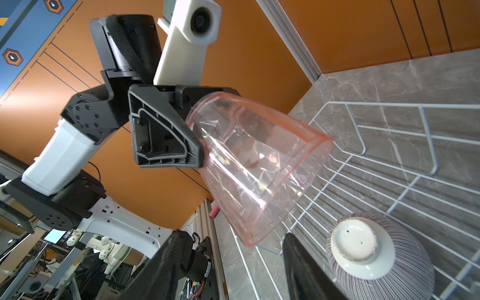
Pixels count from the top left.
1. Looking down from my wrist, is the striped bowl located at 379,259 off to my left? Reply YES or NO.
NO
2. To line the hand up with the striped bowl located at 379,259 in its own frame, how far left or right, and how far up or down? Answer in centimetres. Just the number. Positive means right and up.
[17.0, -11.2]
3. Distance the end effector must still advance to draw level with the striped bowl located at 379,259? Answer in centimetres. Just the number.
5.5
